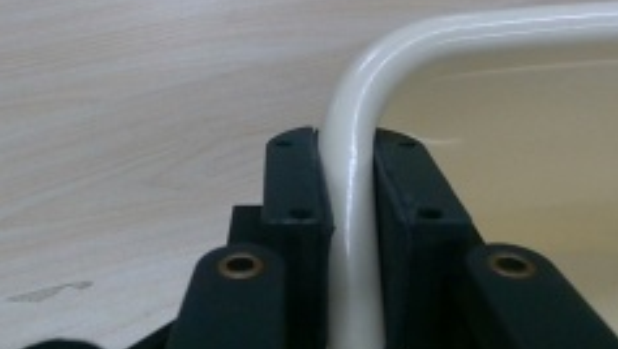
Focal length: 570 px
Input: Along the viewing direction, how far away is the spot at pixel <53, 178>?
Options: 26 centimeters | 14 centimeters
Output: 26 centimeters
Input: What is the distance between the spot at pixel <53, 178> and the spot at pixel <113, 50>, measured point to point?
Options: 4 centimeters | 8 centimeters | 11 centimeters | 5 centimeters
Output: 8 centimeters
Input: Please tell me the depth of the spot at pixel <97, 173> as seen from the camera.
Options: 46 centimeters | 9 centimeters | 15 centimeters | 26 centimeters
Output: 26 centimeters
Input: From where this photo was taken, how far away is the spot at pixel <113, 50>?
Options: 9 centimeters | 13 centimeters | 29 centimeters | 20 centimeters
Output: 29 centimeters
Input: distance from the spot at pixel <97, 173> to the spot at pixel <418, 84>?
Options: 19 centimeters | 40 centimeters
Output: 19 centimeters
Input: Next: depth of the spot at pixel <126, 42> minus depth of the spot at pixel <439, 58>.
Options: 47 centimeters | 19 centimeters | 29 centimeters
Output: 19 centimeters
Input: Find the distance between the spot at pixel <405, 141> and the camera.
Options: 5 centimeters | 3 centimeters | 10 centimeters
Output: 10 centimeters
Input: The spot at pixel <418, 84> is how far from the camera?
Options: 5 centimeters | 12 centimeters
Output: 12 centimeters
